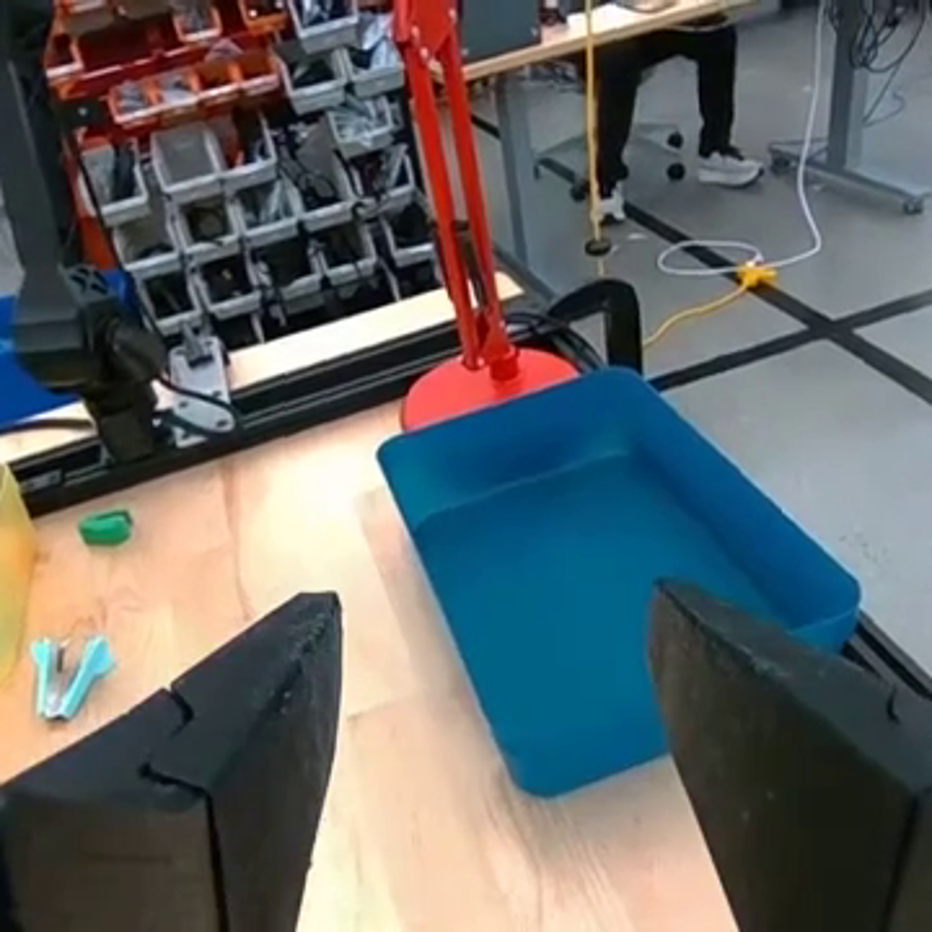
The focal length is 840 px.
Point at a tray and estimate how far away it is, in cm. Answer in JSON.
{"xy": [573, 500], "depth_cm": 58.2}
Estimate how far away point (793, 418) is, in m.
1.956
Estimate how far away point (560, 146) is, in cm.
318.2
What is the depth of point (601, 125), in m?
2.926
